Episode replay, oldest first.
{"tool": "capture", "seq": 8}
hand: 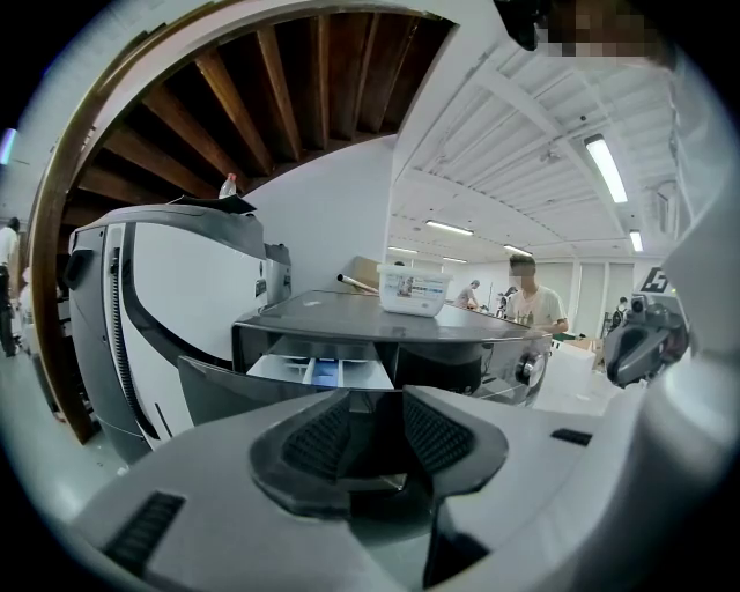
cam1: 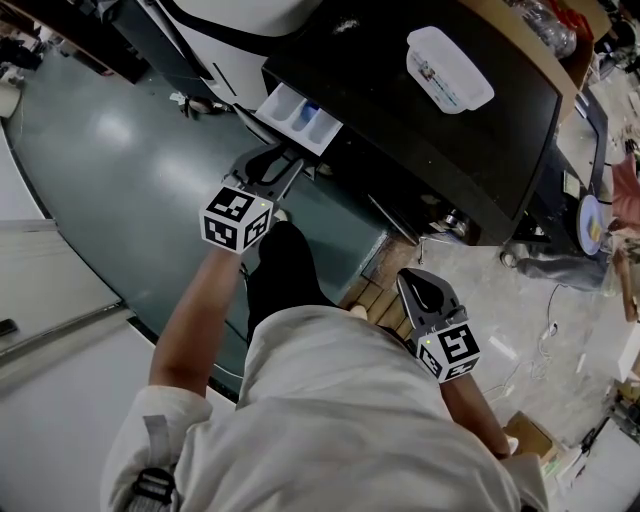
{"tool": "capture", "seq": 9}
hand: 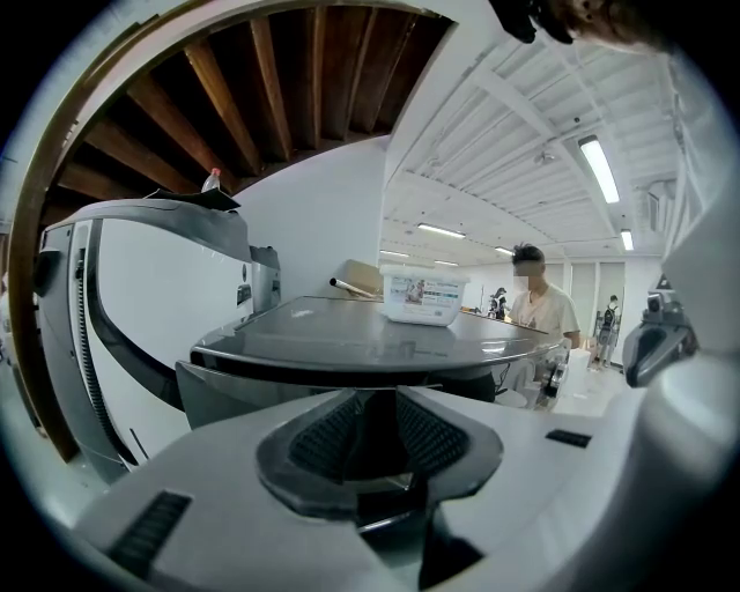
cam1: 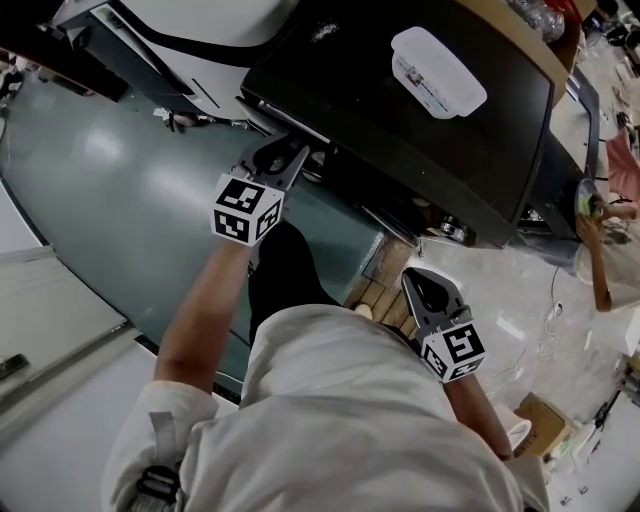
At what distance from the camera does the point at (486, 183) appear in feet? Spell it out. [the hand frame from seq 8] seven feet
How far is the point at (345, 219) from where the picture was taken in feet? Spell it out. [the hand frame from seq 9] five feet
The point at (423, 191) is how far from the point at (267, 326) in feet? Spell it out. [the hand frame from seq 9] ten feet
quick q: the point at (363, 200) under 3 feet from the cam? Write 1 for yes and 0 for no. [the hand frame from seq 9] 0
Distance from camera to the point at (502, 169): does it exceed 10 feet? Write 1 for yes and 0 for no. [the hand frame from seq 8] 0
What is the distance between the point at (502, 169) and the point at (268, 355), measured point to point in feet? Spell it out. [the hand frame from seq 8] nine feet
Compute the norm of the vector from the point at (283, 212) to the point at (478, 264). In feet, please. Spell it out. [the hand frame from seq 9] twenty-one feet
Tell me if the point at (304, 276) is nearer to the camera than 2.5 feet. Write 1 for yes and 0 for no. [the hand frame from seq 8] 0
